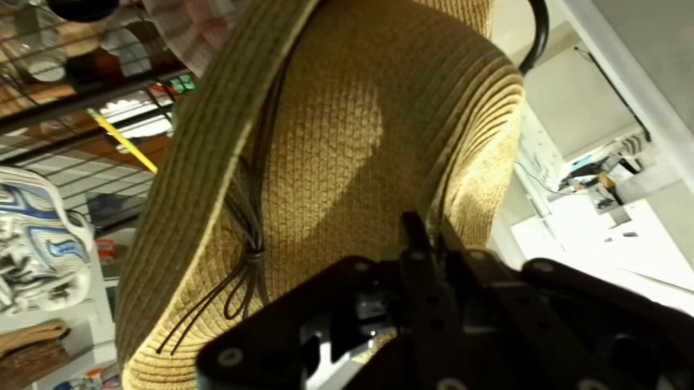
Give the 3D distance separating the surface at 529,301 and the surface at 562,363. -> In the real scene, the surface at 529,301 and the surface at 562,363 are separated by 0.9 in, point to point.
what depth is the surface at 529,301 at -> From where the picture was taken, the surface at 529,301 is about 3.8 in away.
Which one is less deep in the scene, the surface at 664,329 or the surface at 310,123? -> Of the surface at 664,329 and the surface at 310,123, the camera is closer to the surface at 664,329.
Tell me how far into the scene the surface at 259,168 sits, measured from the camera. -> The range from the camera to the surface at 259,168 is 7.3 in.
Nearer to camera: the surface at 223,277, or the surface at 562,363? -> Of the surface at 562,363 and the surface at 223,277, the one nearer the lens is the surface at 562,363.
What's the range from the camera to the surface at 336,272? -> In camera coordinates, the surface at 336,272 has a depth of 4.6 in.
